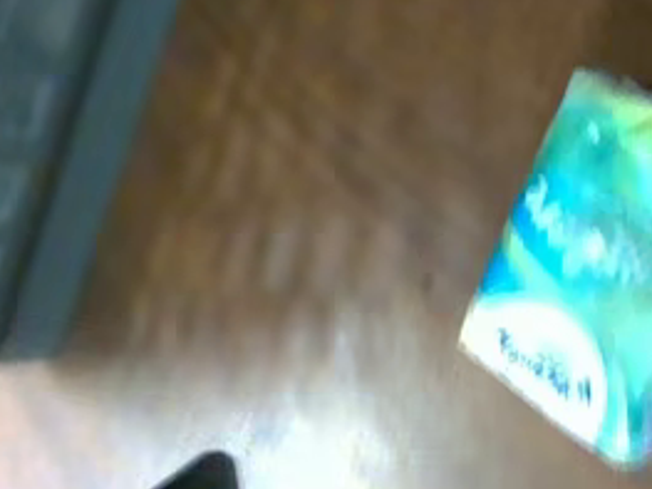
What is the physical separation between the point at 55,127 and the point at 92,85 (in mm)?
23

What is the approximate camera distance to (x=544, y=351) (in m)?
0.18

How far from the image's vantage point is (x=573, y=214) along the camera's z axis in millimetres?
178

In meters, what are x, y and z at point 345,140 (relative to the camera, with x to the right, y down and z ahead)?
(0.008, -0.036, 0.281)

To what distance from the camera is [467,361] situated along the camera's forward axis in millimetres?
238

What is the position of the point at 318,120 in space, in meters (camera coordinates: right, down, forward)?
(-0.002, -0.045, 0.292)

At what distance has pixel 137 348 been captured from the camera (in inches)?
14.55

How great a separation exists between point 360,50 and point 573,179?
4.75 inches

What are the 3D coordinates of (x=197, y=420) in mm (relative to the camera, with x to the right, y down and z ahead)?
(-48, 68, 335)

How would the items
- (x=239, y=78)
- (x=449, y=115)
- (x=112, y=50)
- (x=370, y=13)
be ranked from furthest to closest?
1. (x=112, y=50)
2. (x=239, y=78)
3. (x=370, y=13)
4. (x=449, y=115)

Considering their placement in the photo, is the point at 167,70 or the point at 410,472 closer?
the point at 410,472

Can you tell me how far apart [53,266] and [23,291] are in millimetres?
15

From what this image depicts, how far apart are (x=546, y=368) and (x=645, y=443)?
2.8cm

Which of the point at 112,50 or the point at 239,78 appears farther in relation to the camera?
the point at 112,50

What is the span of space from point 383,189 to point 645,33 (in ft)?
0.33

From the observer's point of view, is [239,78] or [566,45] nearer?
[566,45]

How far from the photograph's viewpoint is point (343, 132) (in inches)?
11.11

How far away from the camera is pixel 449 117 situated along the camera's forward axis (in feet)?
0.81

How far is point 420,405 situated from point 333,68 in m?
0.12

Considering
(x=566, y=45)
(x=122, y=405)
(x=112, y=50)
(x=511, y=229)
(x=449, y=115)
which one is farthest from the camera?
(x=122, y=405)

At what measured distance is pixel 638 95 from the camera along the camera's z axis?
171mm

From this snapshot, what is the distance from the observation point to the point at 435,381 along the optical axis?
247 mm

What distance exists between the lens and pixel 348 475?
272 mm
